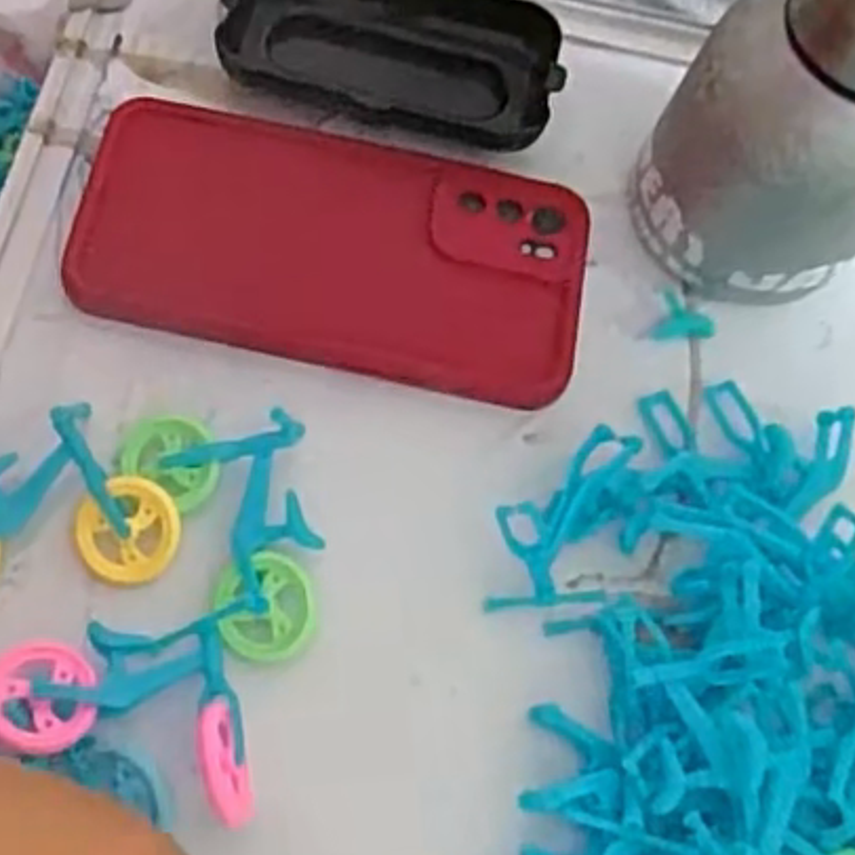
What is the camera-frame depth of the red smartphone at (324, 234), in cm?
37.2
